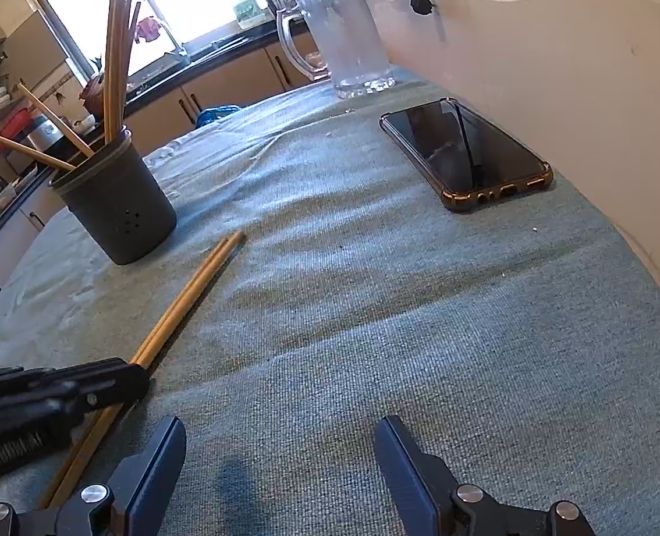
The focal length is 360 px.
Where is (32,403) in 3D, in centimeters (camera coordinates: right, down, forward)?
(-11.6, 4.9, 9.6)

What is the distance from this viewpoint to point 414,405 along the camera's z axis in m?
0.122

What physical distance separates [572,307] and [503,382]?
51 millimetres

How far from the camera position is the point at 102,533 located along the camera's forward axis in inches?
1.99

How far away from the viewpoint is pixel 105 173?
0.734 ft

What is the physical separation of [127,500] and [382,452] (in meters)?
0.077

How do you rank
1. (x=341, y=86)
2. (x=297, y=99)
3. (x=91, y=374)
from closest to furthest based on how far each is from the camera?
(x=91, y=374) → (x=341, y=86) → (x=297, y=99)

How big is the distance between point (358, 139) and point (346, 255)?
0.506ft

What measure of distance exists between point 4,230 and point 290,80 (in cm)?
124.1

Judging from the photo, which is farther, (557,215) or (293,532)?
(557,215)

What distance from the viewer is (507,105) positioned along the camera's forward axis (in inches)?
17.35

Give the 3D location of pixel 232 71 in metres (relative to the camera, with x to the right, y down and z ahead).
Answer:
(-0.347, -0.791, 1.224)

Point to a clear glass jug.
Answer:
(344,43)

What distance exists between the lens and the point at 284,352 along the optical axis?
0.158 metres

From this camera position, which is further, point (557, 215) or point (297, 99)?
point (297, 99)

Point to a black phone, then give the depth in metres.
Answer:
[464,151], 0.228 metres

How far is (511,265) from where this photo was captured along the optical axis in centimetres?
15.7

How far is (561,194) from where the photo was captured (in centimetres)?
18.4

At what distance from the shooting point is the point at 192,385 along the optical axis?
0.159 meters
